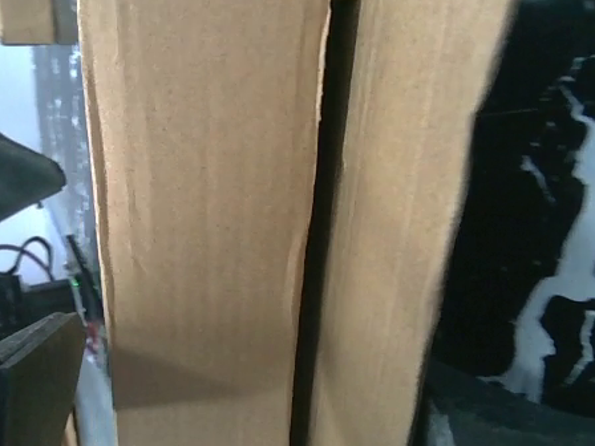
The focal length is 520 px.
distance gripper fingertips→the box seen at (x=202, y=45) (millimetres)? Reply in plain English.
Distance from the fingertips to the box seen at (x=202, y=45): 82 millimetres.
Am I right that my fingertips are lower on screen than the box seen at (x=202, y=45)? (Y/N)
Y.
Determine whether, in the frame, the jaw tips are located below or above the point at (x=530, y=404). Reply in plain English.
The jaw tips appear above the point at (x=530, y=404) in the frame.
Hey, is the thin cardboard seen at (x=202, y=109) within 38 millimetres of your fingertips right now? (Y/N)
N.
